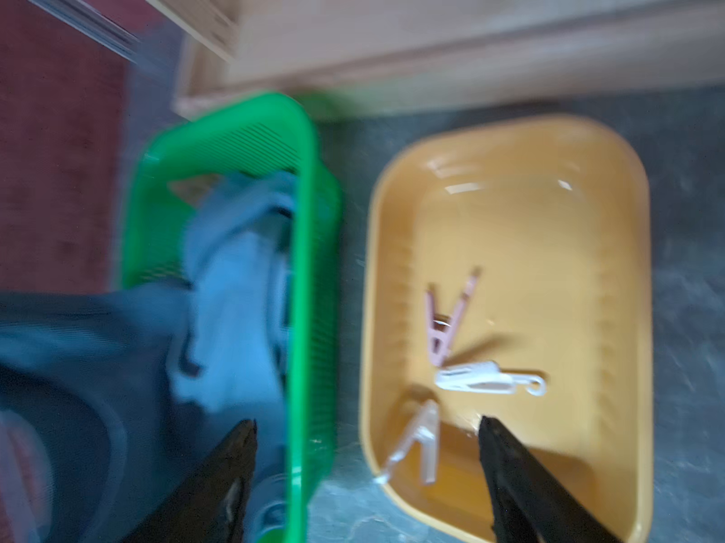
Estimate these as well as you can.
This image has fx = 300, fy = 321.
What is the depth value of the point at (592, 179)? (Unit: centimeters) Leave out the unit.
20.6
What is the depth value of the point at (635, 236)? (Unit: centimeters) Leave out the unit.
16.4
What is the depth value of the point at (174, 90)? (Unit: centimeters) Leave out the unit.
51.4
